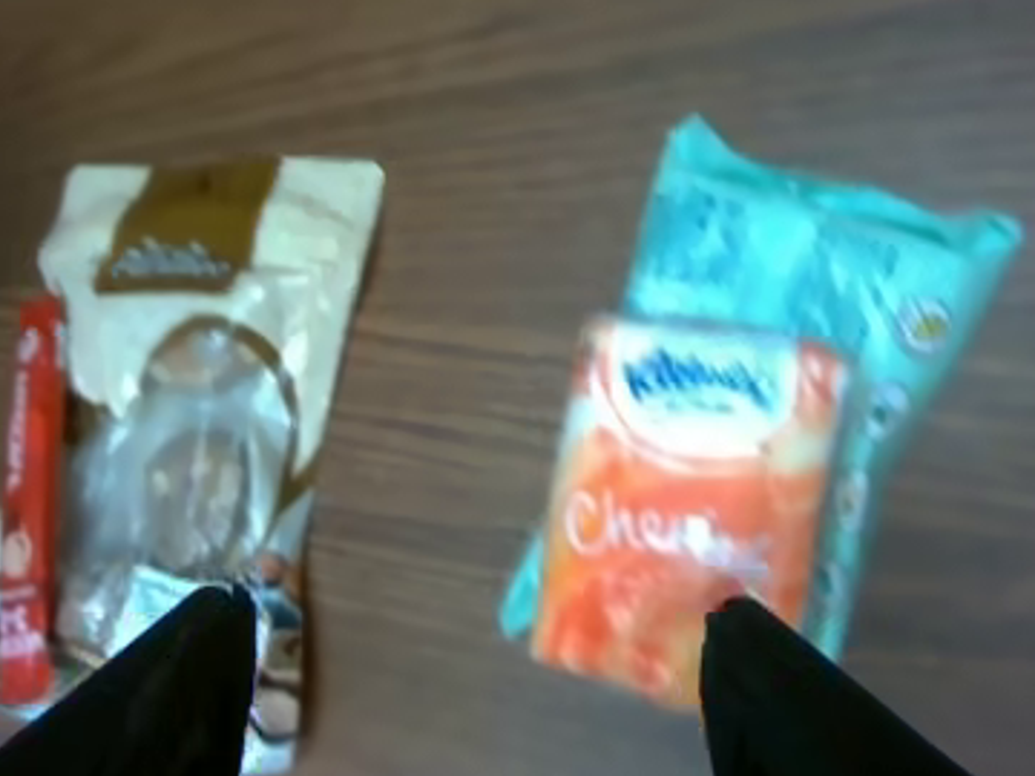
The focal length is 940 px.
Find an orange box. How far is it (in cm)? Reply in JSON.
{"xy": [694, 469], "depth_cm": 18.2}
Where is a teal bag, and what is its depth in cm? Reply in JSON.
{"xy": [789, 254], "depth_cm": 20.0}
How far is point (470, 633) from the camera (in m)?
0.33
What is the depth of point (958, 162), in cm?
29.5
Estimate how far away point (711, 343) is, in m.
0.18
